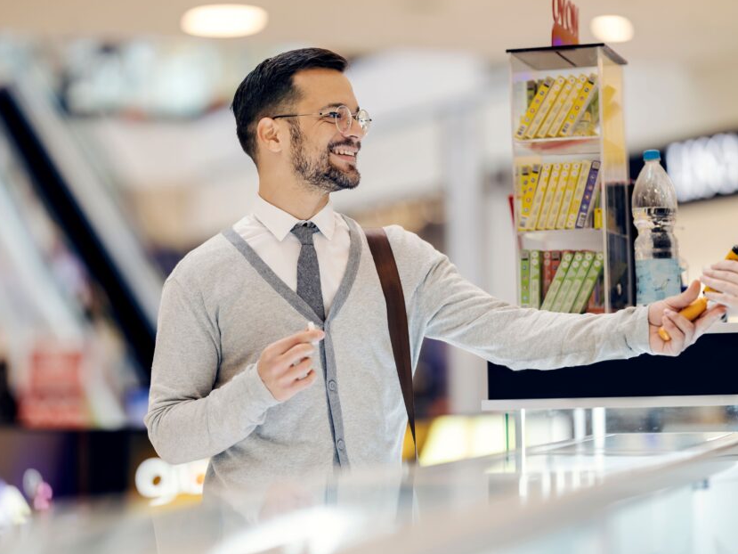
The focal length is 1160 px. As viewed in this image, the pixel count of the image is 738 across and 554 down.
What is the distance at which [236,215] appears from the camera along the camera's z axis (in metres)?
13.5

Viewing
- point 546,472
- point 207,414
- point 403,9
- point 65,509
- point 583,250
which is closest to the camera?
point 65,509

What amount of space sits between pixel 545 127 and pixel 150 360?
783 cm

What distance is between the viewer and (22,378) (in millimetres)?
10802

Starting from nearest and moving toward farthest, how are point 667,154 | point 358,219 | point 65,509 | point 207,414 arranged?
1. point 65,509
2. point 207,414
3. point 667,154
4. point 358,219

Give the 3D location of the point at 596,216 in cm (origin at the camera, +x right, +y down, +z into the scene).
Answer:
(57, -15, 291)

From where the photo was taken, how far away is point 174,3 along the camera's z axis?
280 inches

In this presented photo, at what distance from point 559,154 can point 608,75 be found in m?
0.25

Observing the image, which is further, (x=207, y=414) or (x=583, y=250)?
(x=583, y=250)

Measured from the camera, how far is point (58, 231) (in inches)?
409

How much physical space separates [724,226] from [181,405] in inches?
273

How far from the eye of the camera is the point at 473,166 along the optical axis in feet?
35.4

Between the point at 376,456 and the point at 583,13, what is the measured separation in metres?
5.49

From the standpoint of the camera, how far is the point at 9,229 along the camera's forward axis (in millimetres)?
10761

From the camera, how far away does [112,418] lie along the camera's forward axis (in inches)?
405

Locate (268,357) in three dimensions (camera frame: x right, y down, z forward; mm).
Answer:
(-186, 149, 2157)

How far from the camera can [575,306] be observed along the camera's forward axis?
2.89m

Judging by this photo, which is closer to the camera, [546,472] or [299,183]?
[546,472]

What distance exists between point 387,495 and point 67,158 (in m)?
9.93

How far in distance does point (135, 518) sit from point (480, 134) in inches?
383

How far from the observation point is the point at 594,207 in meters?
2.92

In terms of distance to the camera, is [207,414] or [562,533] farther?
[207,414]

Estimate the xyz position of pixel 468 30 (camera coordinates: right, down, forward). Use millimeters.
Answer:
(678, -1674, 7870)
